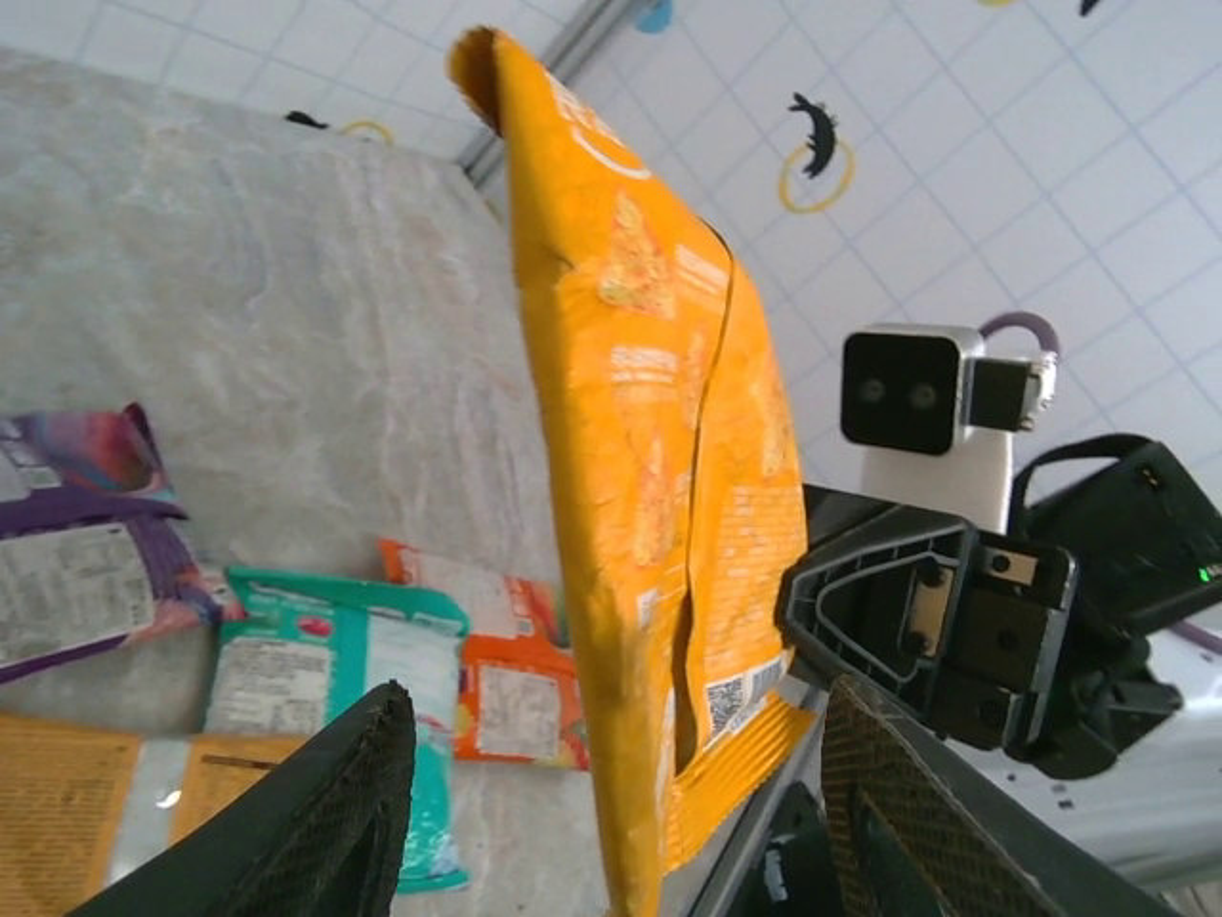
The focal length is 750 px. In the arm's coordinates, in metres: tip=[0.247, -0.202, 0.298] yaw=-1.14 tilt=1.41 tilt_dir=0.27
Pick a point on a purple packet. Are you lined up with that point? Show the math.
Purple packet: at (77, 564)
Spot straight below the gripper: (613, 723)
Gap right in the picture ≈ -0.061 m
Gap up in the picture ≈ 0.150 m
Picture right, in the arm's axes = (cos(yaw), sin(yaw)) = (cos(-1.14), sin(-1.14)) = (0.418, -0.909)
Picture up, in the arm's axes = (-sin(yaw), cos(yaw)) = (0.909, 0.418)
Move = gap right · picture right + gap up · picture up = -0.061 · (0.418, -0.909) + 0.150 · (0.909, 0.418) = (0.111, 0.118) m
Goal = tip + move = (0.247, -0.202) + (0.111, 0.118) = (0.358, -0.084) m
Length of the move = √(0.111² + 0.118²) = 0.162 m
Lined up (within 0.02 m)? 0.162 ≥ 0.02, so no
